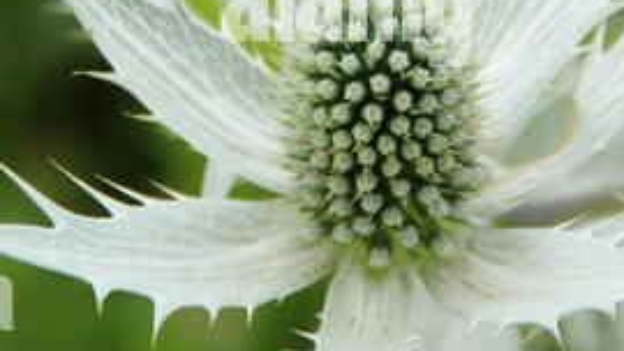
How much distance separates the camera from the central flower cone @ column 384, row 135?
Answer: Looks like 22.6 cm.
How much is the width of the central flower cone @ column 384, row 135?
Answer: The central flower cone @ column 384, row 135: about 1.9 cm.
